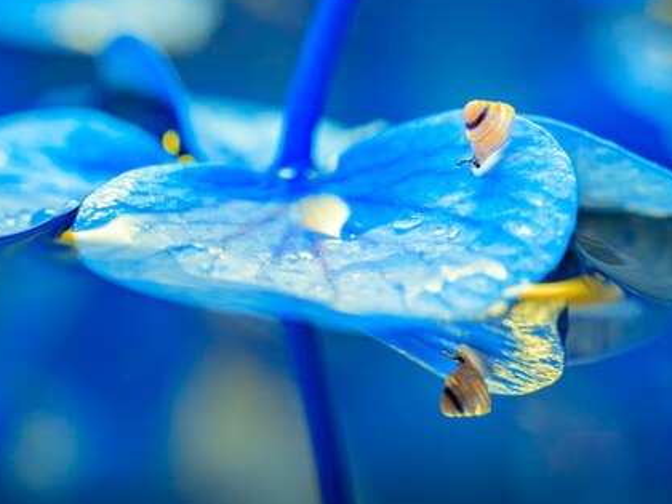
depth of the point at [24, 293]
29.5 cm
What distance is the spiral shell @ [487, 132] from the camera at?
28.5 cm
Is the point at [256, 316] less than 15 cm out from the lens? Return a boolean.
False
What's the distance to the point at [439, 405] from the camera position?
26.4 cm
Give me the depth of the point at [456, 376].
26.5 cm
